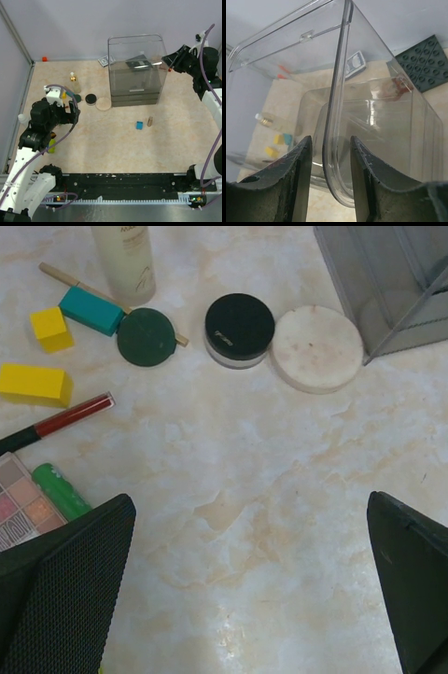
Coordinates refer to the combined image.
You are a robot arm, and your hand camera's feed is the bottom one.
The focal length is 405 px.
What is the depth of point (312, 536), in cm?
34.3
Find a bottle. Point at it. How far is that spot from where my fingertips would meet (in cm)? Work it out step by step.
Where the fingertips would meet: at (250, 502), depth ≈ 14.9 cm
Bottle: at (124, 258), depth ≈ 31.2 cm
Forward = object depth - fingertip depth = 31.2 - 14.9 = 16.3 cm
Right of the fingertips ≈ -9.8 cm
Down from the fingertips ≈ -16.9 cm
Straight-line distance = √(forward² + right² + down²) = √(16.3² + (-9.8)² + (-16.9)²) = 25.4 cm
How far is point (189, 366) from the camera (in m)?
0.37
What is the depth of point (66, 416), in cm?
32.9
